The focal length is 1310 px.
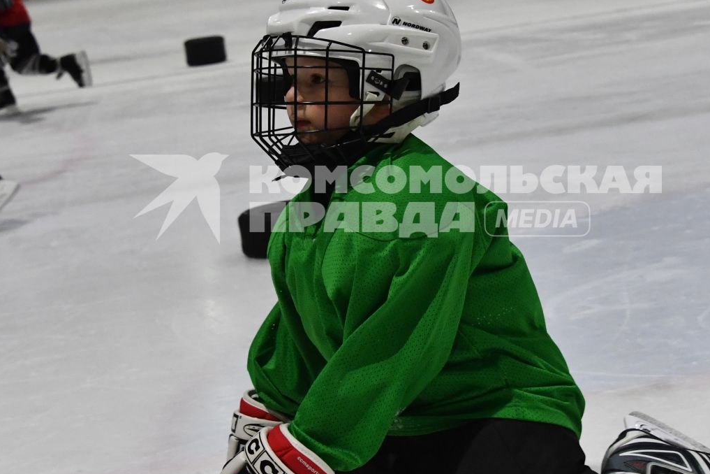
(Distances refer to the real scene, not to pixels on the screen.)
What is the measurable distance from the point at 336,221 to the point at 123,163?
11.6 feet

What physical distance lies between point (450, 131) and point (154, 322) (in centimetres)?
219

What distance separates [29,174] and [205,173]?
77cm

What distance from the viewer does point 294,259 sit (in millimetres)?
1530

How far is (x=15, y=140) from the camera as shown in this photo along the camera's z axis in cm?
592

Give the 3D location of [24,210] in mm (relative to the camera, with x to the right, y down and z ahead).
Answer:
(-1067, -85, 4283)

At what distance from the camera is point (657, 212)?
3.23 m

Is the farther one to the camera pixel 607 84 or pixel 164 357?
pixel 607 84

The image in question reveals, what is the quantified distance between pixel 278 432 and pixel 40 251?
244 centimetres

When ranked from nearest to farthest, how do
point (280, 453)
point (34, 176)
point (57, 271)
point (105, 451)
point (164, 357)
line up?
point (280, 453), point (105, 451), point (164, 357), point (57, 271), point (34, 176)

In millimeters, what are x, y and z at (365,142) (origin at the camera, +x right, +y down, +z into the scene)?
(12, -109, 1506)

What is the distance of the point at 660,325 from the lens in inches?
93.7

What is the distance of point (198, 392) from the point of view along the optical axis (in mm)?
2344

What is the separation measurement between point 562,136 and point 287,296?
9.53 ft

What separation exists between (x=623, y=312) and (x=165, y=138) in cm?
322

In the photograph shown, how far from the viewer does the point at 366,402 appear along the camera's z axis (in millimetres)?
1375

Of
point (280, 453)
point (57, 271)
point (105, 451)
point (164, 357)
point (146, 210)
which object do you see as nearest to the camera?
point (280, 453)

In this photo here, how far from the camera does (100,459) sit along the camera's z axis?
2.10 m

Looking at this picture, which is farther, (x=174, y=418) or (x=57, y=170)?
(x=57, y=170)

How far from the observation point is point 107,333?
110 inches

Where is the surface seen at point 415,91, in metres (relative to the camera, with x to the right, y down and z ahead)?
(0.07, -0.17, 1.53)

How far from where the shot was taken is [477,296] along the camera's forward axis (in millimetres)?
1509

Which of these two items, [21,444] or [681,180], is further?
[681,180]
